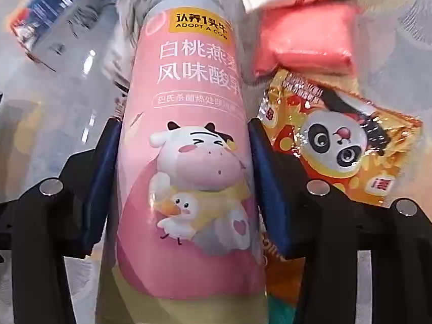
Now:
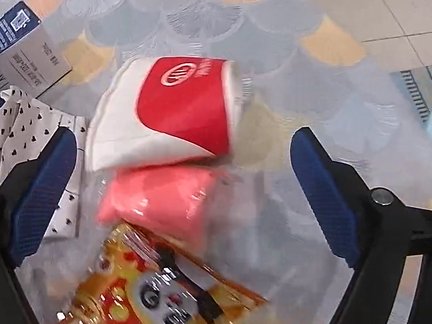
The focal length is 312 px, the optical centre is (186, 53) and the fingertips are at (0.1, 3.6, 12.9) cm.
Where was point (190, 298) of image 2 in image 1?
[358, 128]
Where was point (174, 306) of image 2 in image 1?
[344, 141]
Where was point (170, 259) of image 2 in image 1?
[331, 93]
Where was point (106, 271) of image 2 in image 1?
[271, 122]
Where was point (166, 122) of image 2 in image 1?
out of view
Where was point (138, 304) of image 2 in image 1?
[308, 151]
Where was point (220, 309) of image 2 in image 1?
[387, 134]
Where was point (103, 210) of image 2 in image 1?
[261, 59]
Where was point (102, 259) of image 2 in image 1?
[265, 111]
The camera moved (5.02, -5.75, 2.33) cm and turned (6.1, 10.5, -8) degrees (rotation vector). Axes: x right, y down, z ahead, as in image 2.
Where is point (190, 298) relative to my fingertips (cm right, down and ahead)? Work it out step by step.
In image 1: (358, 128)
Lens distortion: too large to triangulate
Estimated depth: about 11.6 cm
Right of the camera: about 0.2 cm
Down from the camera: about 11.8 cm
From the fingertips = (right, down, depth) - fingertips = (0.2, 11.8, 11.6) - (0.1, 3.6, 12.9) = (0.1, 8.2, -1.3) cm
If I closed now, would that point be between the fingertips? no
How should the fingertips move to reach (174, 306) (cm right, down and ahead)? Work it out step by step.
In image 1: (344, 141)
Lens distortion: too large to triangulate
Estimated depth: about 11.5 cm
Right of the camera: about -0.6 cm
Down from the camera: about 12.3 cm
From the fingertips = (right, down, depth) - fingertips = (-0.6, 12.3, 11.5) - (0.1, 3.6, 12.9) = (-0.7, 8.7, -1.4) cm
If I closed now, would that point be between the fingertips? no
